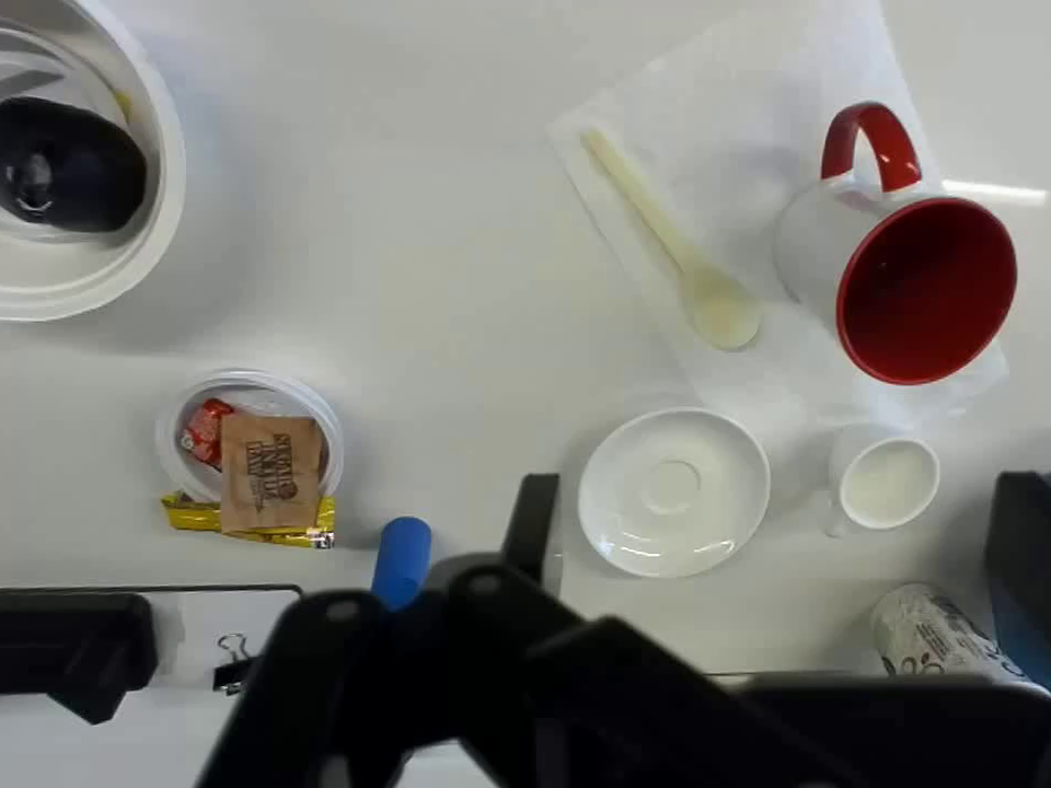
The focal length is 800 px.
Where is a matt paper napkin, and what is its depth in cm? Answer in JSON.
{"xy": [740, 143], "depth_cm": 42.7}
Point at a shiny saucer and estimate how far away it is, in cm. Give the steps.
Position in the image: (674, 491)
Endpoints: (577, 493), (769, 493)
Apparent size = 769 - 577 = 192 px
Physical size ≈ 12.4 cm
Depth = focal length * physical size / apparent size = 800 * 12.4 / 192 = 51.7 cm
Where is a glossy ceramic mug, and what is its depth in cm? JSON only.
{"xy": [902, 274], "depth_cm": 43.0}
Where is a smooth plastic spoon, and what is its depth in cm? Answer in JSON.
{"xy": [678, 245], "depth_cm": 44.4}
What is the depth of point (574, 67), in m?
0.40
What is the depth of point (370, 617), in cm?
10.6
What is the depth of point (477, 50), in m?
0.39
